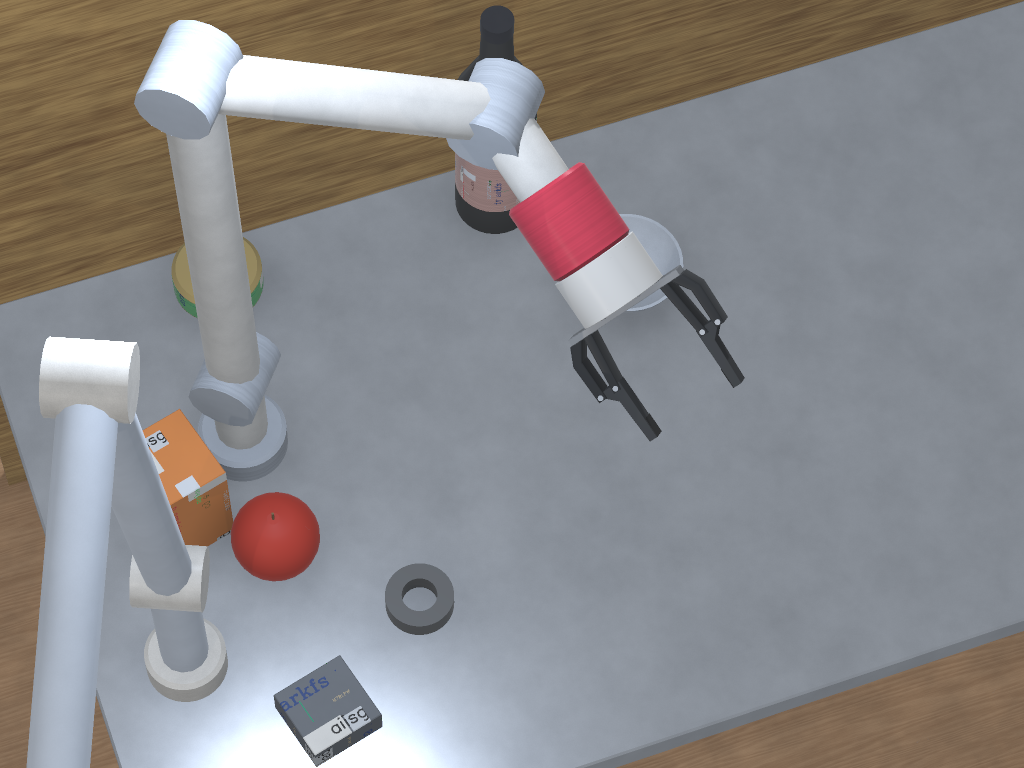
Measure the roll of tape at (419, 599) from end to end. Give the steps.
Physical span: about 6.6 cm
Opposite edges: (419, 563), (419, 634)
Span in the image = 634 - 563 = 71 px
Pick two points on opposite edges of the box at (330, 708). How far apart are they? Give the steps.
Physical span: about 7.3 cm
Opposite edges: (292, 732), (363, 688)
Span in the image = sqrt((363 - 292)^2 + (732 - 688)^2) = 84 px
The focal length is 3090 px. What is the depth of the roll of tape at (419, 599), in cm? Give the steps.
Distance from the camera = focal length * physical span / span in the image = 3090 * 6.6 / 71 = 287.2 cm
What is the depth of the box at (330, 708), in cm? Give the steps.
Distance from the camera = focal length * physical span / span in the image = 3090 * 7.3 / 84 = 268.5 cm
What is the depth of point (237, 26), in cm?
304.6
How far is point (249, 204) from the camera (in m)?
3.333
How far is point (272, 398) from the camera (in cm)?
287.5
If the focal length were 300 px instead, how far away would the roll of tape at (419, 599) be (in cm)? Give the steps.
Distance from the camera = focal length * physical span / span in the image = 300 * 6.6 / 71 = 27.9 cm
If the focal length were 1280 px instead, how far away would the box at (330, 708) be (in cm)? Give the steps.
Distance from the camera = focal length * physical span / span in the image = 1280 * 7.3 / 84 = 111.2 cm
